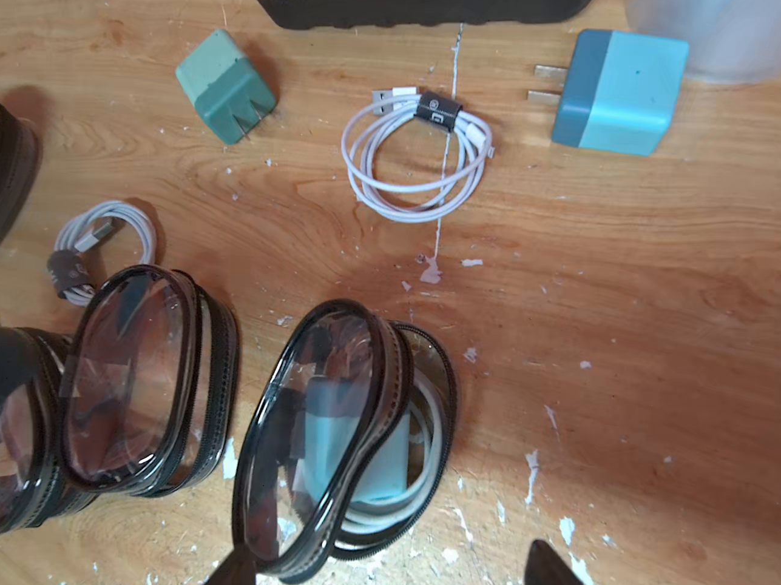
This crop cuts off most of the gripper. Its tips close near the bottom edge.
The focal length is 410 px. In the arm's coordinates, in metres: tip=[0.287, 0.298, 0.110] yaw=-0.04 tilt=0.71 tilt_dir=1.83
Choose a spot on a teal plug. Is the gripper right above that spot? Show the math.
Teal plug: pixel (233, 100)
Where the gripper would land: (448, 497)
Offset right in the picture: about -0.116 m
Offset up in the picture: about 0.201 m
Picture right, in the arm's axes = (cos(yaw), sin(yaw)) = (cos(-0.04), sin(-0.04)) = (0.999, -0.040)
Picture up, in the arm's axes = (-sin(yaw), cos(yaw)) = (0.040, 0.999)
Move = offset right * picture right + offset up * picture up = -0.116 * (0.999, -0.040) + 0.201 * (0.040, 0.999) = (-0.108, 0.205) m
Target = tip + move = (0.287, 0.298) + (-0.108, 0.205) = (0.179, 0.503) m
Distance to move = sqrt((-0.108)^2 + 0.205^2) = 0.232 m
Lined up (within 0.02 m)? 0.232 >= 0.02, so no
